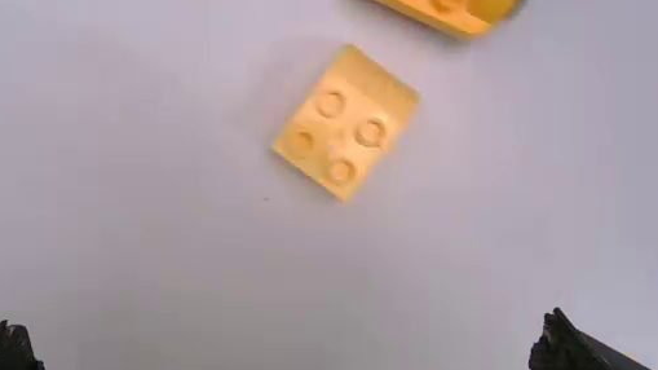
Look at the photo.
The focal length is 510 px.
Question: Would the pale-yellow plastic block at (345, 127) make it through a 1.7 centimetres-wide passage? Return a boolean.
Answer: False

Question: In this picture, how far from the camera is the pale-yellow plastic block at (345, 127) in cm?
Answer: 16.6

